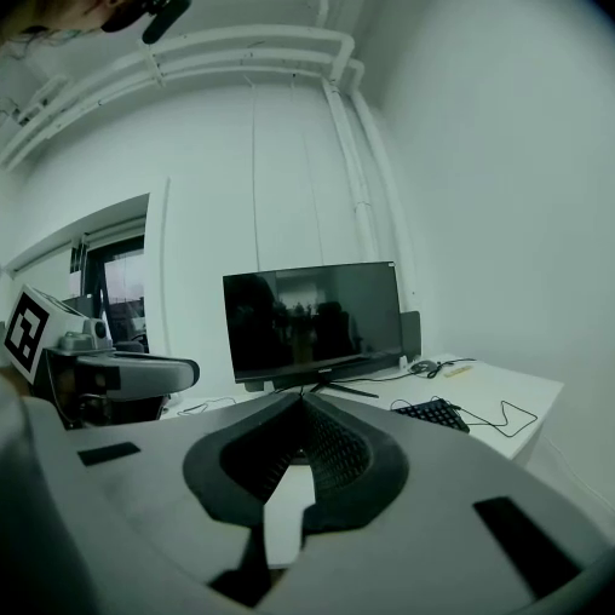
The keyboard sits 37.4 cm from the camera.
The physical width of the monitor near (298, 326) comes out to 37.9 cm.
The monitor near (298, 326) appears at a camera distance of 61.2 cm.
